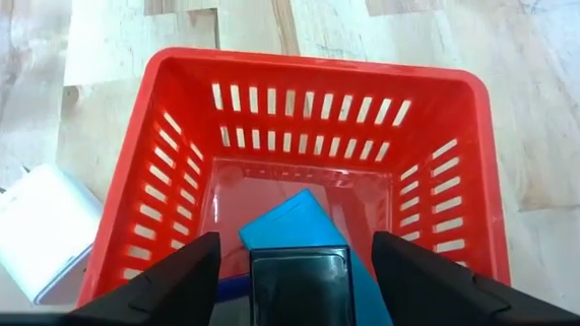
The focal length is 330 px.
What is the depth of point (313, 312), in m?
0.10
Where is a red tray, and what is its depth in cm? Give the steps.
Pixel: (145, 183)
Opposite edges: (111, 177), (495, 157)
Size in pixels = sqrt((495 - 111)^2 + (177 - 157)^2) = 385 px
Real size ≈ 11.5 cm
Distance = focal length * real size / size in pixels = 330 * 11.5 / 385 = 9.9 cm
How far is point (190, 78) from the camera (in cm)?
11.6
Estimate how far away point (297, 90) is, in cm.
11.6
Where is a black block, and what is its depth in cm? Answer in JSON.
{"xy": [302, 296], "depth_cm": 10.1}
